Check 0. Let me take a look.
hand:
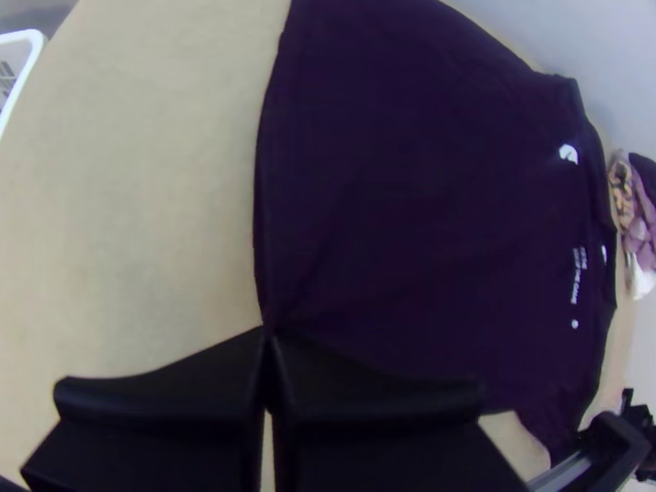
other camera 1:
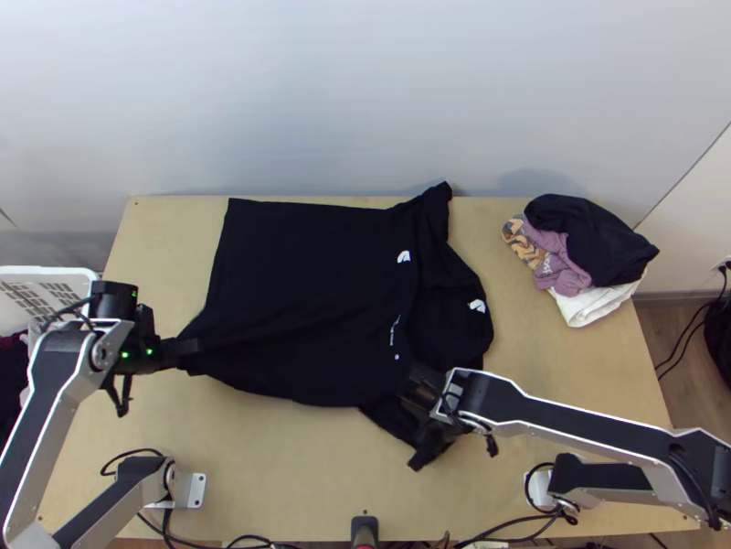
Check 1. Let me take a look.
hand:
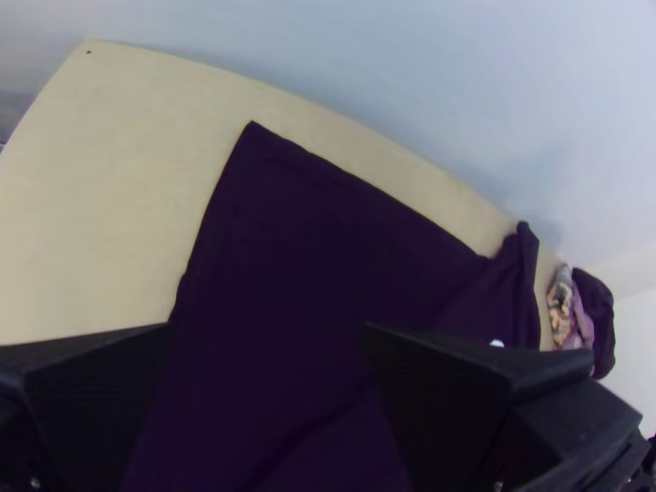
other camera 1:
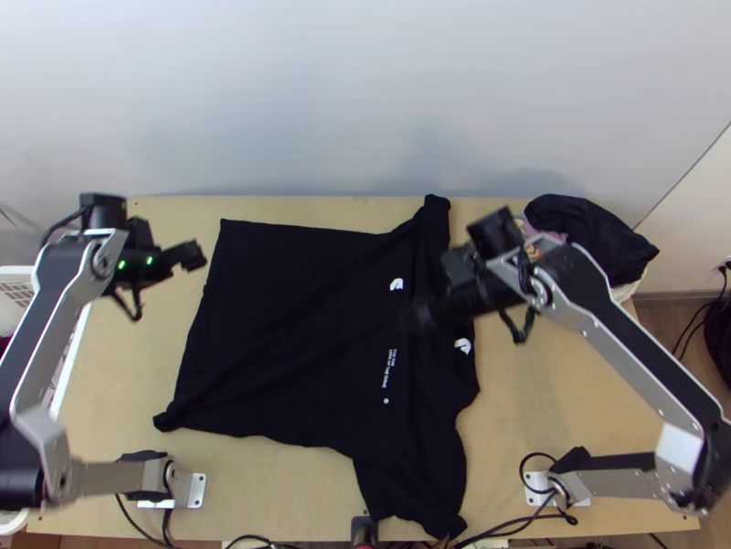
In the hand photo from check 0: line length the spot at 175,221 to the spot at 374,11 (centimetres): 32.1
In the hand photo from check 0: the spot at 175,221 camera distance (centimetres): 21.2
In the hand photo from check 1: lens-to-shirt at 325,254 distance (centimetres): 32.7
